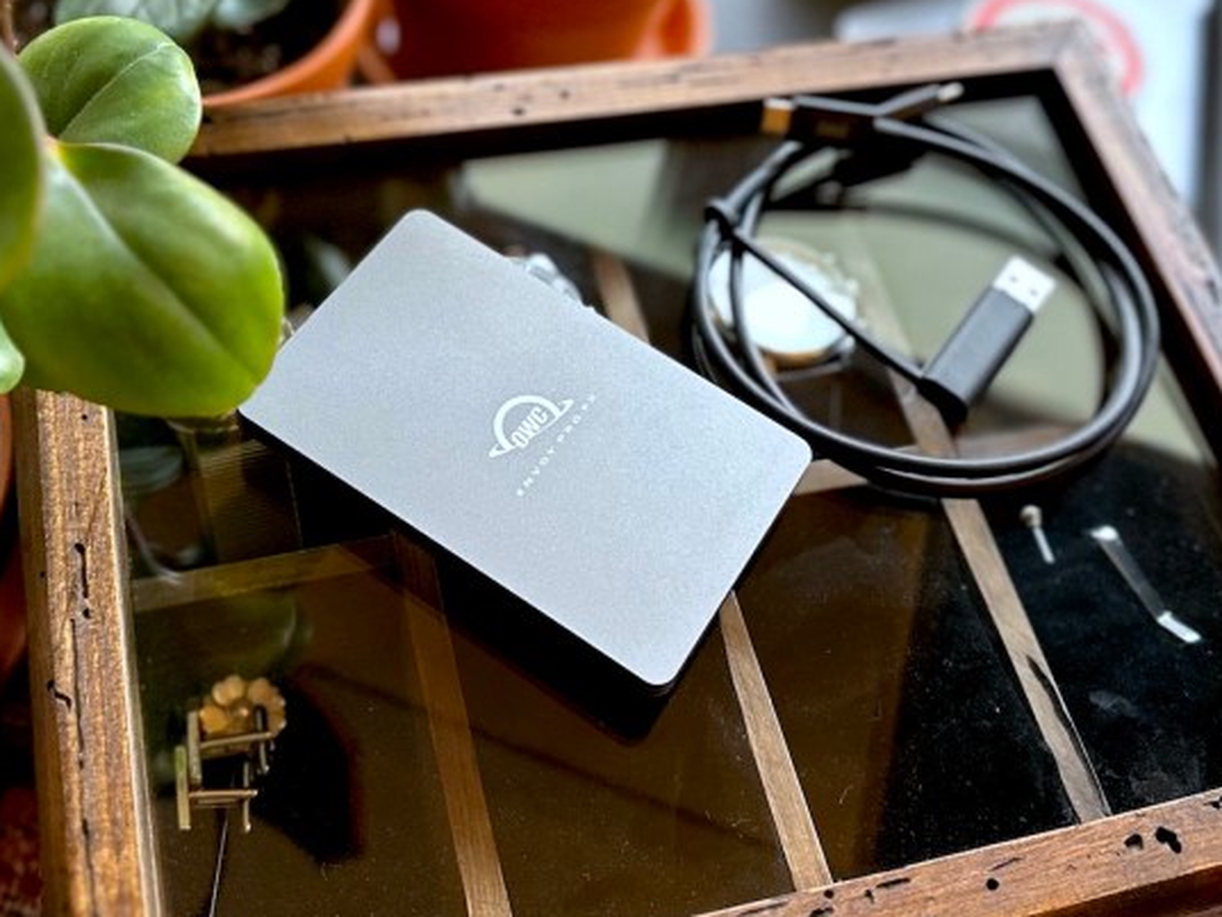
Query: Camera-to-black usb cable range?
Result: 23.0 inches
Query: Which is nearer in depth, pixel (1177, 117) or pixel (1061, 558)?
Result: Pixel (1061, 558)
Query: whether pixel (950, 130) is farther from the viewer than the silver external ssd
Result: Yes
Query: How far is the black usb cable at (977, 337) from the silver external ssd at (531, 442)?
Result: 5.1 inches
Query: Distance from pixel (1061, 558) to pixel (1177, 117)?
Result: 10.2 inches
